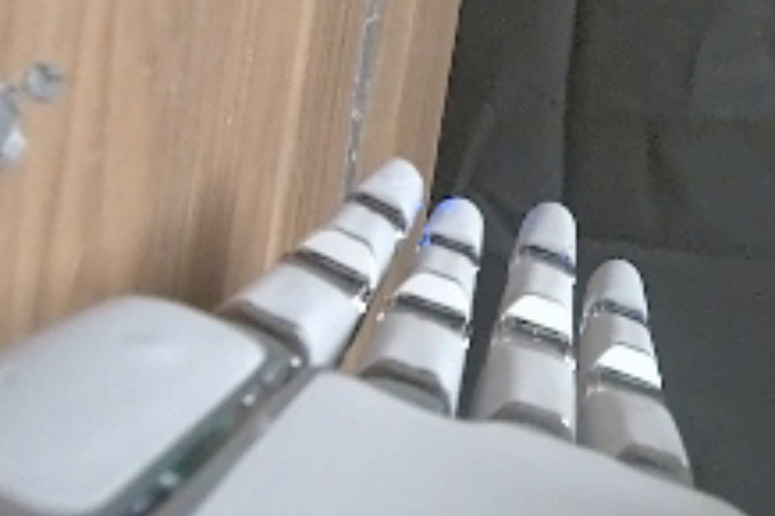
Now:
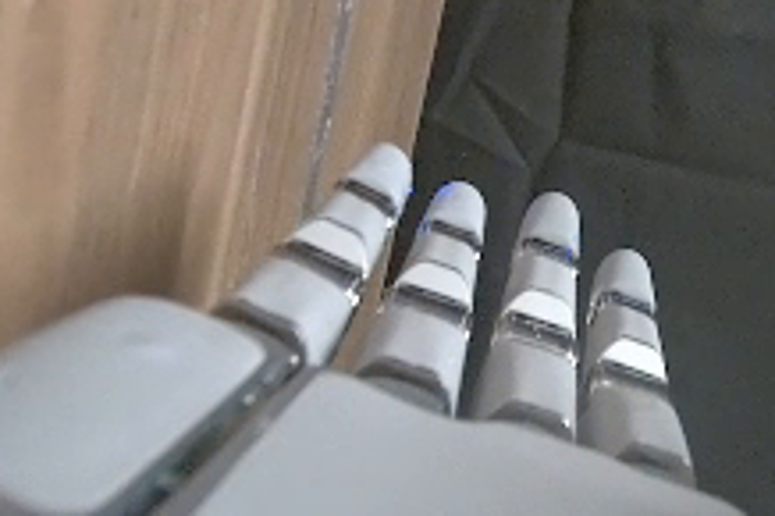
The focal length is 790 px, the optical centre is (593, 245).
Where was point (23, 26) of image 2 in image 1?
[68, 292]
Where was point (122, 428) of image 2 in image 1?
on the gripper
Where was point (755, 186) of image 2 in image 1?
[757, 265]
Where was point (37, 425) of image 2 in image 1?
on the gripper
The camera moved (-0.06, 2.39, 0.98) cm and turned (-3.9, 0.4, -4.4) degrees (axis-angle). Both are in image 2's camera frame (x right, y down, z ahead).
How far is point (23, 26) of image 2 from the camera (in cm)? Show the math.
Match in image 1: (68, 292)
Lens distortion: small, but non-square pixels can throw off triangulation
Estimated depth: about 12.8 cm
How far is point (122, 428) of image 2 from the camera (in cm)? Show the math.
Match in image 1: it moves with the camera, so can't triangulate
Estimated depth: about 6.5 cm
